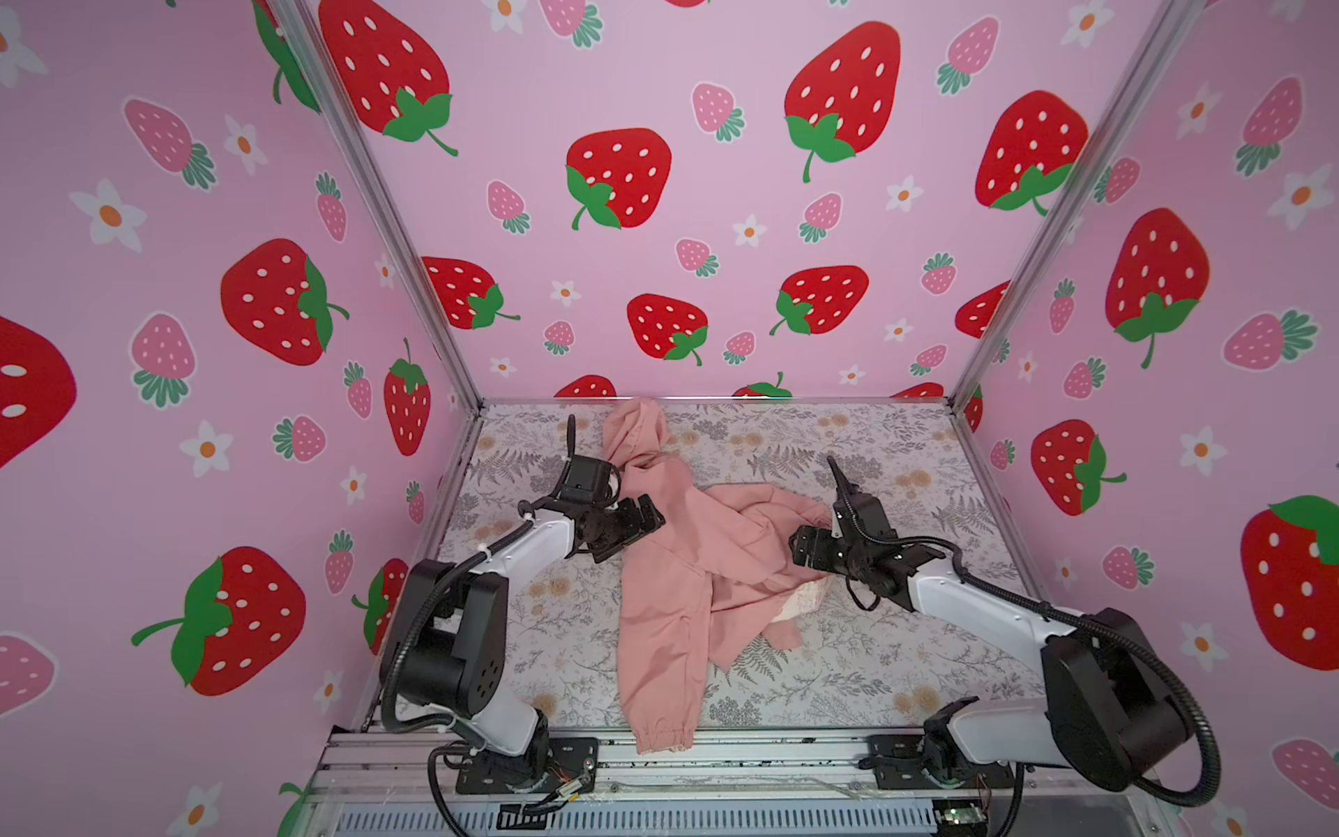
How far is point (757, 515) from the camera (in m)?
0.966
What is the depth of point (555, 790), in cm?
73.1
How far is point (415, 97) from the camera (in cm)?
78.7
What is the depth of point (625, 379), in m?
1.239
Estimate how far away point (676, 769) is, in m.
0.762
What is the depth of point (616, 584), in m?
0.939
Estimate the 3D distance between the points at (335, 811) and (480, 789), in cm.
20.9
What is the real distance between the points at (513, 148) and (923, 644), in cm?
108.7
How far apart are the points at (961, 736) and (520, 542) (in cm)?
58.8
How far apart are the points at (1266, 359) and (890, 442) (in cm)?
61.4
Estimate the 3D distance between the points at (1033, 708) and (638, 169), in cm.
93.1
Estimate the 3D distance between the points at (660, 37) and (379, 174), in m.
0.511
